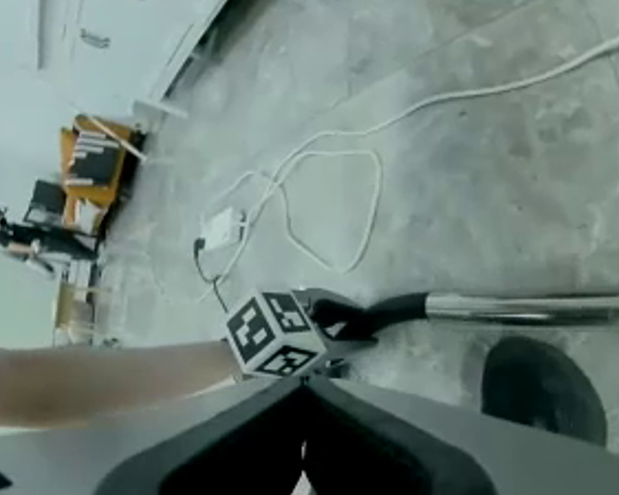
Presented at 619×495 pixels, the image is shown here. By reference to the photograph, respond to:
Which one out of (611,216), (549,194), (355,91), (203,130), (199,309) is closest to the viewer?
(611,216)

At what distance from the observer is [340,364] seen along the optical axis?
1.625ft

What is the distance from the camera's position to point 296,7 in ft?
2.72

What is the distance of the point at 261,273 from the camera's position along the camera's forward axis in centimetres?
72.7

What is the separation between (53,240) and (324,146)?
444.3 cm

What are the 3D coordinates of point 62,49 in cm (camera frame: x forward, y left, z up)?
(103.9, 102.3, 80.0)

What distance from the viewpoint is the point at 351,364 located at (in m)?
0.49

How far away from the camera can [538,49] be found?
12.40 inches

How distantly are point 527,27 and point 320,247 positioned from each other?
45.6 cm

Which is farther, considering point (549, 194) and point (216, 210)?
point (216, 210)

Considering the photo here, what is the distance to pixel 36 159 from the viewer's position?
3225mm

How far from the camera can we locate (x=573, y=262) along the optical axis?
0.913 feet

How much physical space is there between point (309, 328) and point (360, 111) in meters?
0.39

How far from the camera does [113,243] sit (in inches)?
121.41

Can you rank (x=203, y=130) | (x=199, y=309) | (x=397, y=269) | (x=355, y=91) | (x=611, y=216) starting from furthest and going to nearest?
(x=203, y=130) → (x=199, y=309) → (x=355, y=91) → (x=397, y=269) → (x=611, y=216)

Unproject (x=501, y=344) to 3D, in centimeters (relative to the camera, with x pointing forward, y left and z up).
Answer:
(31.5, -19.7, -10.3)

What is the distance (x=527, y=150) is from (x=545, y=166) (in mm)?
28

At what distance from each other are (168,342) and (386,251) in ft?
3.33

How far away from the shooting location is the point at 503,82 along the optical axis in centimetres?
35.2

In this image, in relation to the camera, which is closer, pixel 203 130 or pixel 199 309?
pixel 199 309

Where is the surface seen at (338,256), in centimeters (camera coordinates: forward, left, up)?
(54.6, -4.7, -1.5)

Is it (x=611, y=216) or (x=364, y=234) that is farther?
(x=364, y=234)

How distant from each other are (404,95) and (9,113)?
139.11 inches
